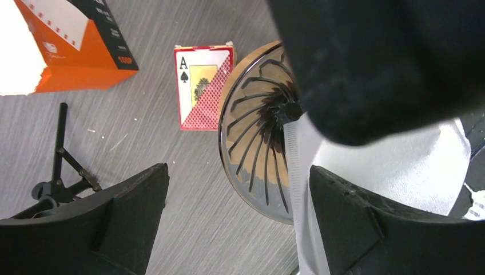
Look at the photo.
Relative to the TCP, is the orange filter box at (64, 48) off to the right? No
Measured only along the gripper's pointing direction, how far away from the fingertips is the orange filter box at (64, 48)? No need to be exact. About 10 centimeters along the axis.
